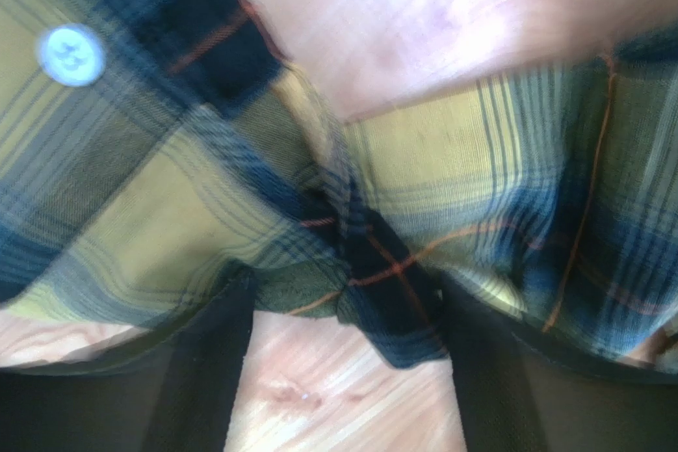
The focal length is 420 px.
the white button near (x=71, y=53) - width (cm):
1.5
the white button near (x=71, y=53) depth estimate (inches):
4.1
